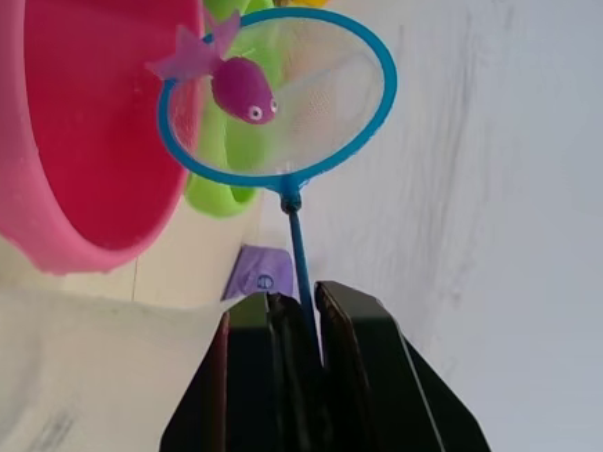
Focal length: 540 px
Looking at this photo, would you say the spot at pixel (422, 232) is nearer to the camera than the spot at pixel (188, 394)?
No.
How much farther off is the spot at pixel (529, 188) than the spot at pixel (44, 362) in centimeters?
Roughly 51.6 centimeters.
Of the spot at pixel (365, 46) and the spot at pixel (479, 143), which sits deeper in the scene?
The spot at pixel (479, 143).
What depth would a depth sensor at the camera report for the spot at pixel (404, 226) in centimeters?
Roughly 76.3 centimeters.
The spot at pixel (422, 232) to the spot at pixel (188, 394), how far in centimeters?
Roughly 71.8 centimeters.
